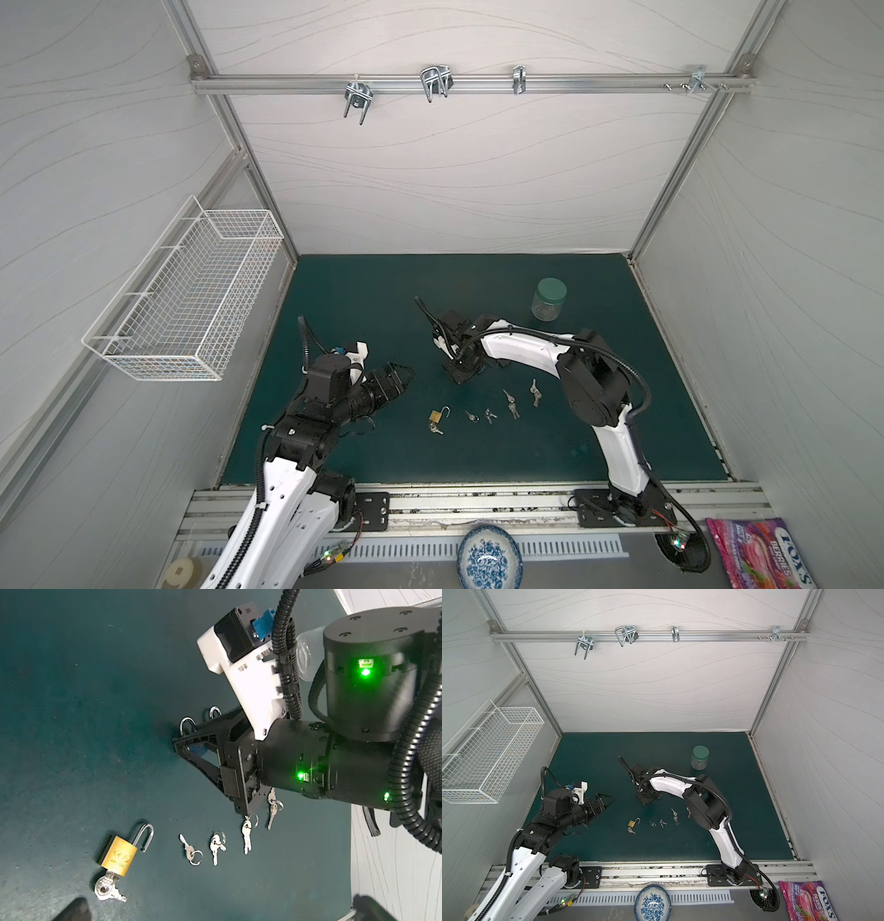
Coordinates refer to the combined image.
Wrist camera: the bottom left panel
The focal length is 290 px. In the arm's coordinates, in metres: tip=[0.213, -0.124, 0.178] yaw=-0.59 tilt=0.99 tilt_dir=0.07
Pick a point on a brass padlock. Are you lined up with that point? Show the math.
Brass padlock: pixel (119, 855)
Going straight down, the gripper lands at: (26, 840)
Offset right in the image ~ 0.066 m
Offset up in the image ~ -0.021 m
Image right, in the arm's axes = (cos(yaw), sin(yaw)) = (cos(-0.59), sin(-0.59)) = (0.831, -0.556)
Image up, in the arm's axes = (-sin(yaw), cos(yaw)) = (0.556, 0.831)
Move = offset right * image right + offset up * image up = 0.066 * (0.831, -0.556) + (-0.021) * (0.556, 0.831) = (0.043, -0.054) m
Goal = tip + move = (0.213, -0.124) + (0.043, -0.054) = (0.256, -0.178) m
Distance to move = sqrt(0.043**2 + (-0.054)**2) = 0.069 m
Lined up (within 0.02 m)? 0.069 >= 0.02, so no
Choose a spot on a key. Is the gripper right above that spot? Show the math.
Key: pixel (107, 888)
Going straight down, the gripper lands at: (26, 840)
Offset right in the image ~ 0.059 m
Offset up in the image ~ -0.046 m
Image right, in the arm's axes = (cos(yaw), sin(yaw)) = (cos(-0.59), sin(-0.59)) = (0.831, -0.556)
Image up, in the arm's axes = (-sin(yaw), cos(yaw)) = (0.556, 0.831)
Move = offset right * image right + offset up * image up = 0.059 * (0.831, -0.556) + (-0.046) * (0.556, 0.831) = (0.023, -0.071) m
Goal = tip + move = (0.213, -0.124) + (0.023, -0.071) = (0.236, -0.195) m
Distance to move = sqrt(0.023**2 + (-0.071)**2) = 0.075 m
Lined up (within 0.02 m)? 0.075 >= 0.02, so no
